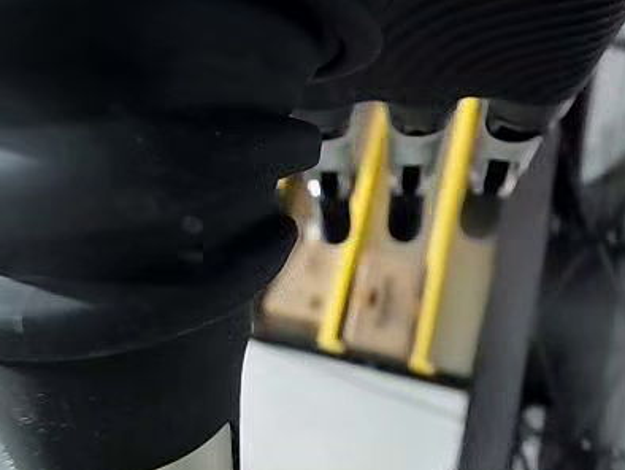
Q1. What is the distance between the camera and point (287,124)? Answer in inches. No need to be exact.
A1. 3 inches

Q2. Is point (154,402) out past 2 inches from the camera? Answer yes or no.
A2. Yes

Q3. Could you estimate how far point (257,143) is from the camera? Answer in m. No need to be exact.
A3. 0.06 meters

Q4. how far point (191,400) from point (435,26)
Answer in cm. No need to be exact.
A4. 7 centimeters

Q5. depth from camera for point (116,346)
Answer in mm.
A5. 64 millimeters

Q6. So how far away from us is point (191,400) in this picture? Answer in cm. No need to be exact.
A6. 8 centimeters

